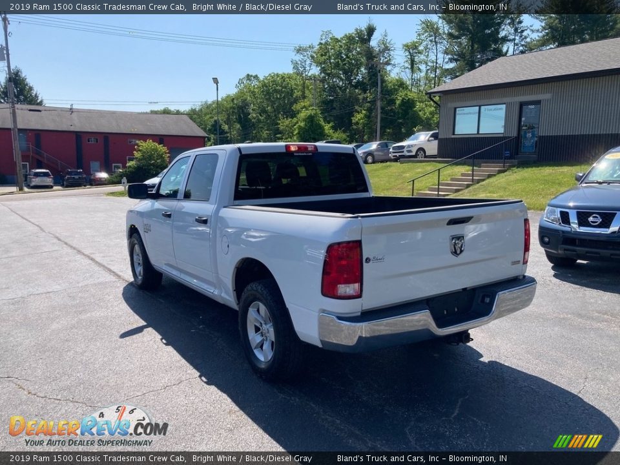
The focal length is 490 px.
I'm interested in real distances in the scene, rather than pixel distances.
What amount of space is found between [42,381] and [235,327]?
1.94 meters

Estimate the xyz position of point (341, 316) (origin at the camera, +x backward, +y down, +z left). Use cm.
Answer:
(-326, 56, -21)

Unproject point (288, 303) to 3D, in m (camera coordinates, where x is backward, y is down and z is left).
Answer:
(-3.66, 0.53, 0.16)

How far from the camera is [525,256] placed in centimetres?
429

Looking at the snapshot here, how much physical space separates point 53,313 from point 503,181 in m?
15.7

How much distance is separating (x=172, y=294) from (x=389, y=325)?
4.23m

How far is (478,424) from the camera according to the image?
3398 mm

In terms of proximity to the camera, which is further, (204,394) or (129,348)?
(129,348)

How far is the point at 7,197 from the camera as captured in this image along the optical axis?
104ft

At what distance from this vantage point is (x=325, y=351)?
474 cm

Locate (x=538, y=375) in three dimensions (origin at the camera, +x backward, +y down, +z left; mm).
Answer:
(-4172, 1220, -1947)

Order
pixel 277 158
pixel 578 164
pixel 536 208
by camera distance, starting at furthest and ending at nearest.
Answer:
pixel 578 164, pixel 536 208, pixel 277 158

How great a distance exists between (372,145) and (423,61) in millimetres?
48649

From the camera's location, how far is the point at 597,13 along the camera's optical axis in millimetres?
44531

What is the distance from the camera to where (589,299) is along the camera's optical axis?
6.28 metres

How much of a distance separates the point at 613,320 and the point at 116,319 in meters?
5.71

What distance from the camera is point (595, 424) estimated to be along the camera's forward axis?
3.39 meters

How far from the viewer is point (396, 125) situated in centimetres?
5712

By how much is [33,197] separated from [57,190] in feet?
35.1

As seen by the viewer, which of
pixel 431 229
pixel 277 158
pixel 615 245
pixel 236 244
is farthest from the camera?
pixel 615 245

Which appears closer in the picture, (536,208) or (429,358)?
(429,358)

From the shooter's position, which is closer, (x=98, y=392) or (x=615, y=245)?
(x=98, y=392)

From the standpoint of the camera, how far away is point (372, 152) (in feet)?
100
